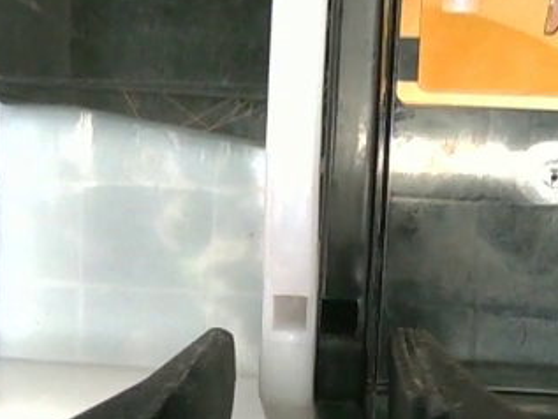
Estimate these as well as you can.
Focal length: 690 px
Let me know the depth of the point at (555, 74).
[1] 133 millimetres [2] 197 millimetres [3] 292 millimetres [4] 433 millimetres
2
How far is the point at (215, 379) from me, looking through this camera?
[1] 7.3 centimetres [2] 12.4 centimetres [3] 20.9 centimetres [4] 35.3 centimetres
2
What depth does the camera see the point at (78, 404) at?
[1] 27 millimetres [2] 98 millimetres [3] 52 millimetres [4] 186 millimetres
4
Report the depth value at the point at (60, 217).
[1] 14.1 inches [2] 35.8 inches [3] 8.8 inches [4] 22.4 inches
3
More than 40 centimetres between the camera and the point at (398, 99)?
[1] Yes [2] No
2
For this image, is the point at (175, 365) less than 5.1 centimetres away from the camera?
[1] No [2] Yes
1
